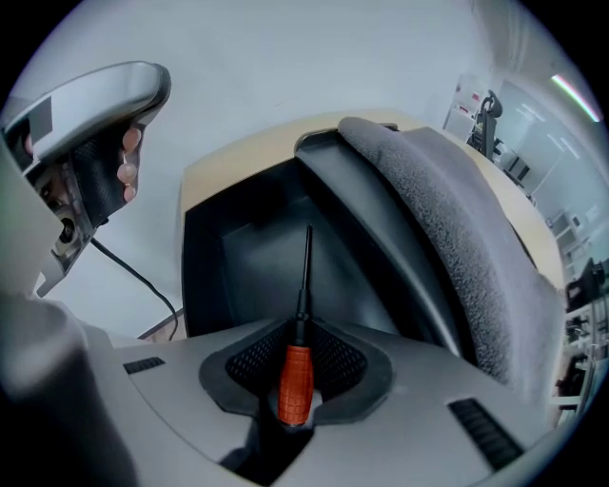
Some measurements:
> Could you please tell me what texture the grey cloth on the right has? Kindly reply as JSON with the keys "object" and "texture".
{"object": "grey cloth", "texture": "fuzzy"}
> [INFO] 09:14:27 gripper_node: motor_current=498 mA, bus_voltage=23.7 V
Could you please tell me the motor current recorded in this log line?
The recorded motor current is 498 mA.
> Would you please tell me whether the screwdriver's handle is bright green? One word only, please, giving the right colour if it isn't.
Orange
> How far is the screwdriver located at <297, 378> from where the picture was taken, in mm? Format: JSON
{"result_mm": 82}
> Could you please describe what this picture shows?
A wide-angle view from a gripper shows it holding a screwdriver over a black tray or bin, with a grey fuzzy cloth draped beside it and a workspace in the background.
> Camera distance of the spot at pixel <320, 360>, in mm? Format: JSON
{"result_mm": 86}
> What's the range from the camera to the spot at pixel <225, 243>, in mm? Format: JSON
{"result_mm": 163}
